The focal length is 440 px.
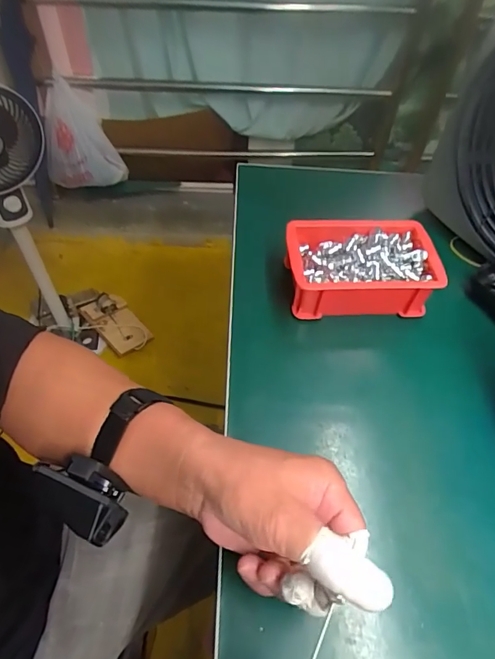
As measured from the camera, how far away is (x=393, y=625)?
0.298 meters

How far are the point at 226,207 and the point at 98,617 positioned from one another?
1452mm

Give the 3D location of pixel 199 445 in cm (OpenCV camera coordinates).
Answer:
(-3.1, 7.5, 28.4)

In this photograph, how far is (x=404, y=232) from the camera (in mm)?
471

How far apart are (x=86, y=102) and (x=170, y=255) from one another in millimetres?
582

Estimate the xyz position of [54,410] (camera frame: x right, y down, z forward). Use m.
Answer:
(-0.144, 0.060, 0.327)

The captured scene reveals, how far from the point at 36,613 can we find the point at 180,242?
1467mm

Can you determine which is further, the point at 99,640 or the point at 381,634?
the point at 99,640

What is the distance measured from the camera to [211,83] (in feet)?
4.493

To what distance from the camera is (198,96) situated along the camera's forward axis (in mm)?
1418

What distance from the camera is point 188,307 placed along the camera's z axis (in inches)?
64.53

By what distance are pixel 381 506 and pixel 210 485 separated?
16.8cm

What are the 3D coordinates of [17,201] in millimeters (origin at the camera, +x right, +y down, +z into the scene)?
(-547, -304, 1040)

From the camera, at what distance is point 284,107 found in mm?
1383

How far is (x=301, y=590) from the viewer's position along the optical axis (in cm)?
24.9

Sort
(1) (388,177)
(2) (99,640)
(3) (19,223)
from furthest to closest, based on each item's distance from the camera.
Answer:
1. (3) (19,223)
2. (1) (388,177)
3. (2) (99,640)

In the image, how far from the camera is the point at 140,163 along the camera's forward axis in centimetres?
159.1

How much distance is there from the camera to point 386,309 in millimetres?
451

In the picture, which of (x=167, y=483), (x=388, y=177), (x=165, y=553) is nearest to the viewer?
(x=167, y=483)

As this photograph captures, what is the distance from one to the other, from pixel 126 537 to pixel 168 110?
1378 millimetres

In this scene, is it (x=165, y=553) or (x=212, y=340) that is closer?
(x=165, y=553)

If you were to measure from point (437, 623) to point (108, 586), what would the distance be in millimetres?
331

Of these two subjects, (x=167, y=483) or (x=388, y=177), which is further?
(x=388, y=177)
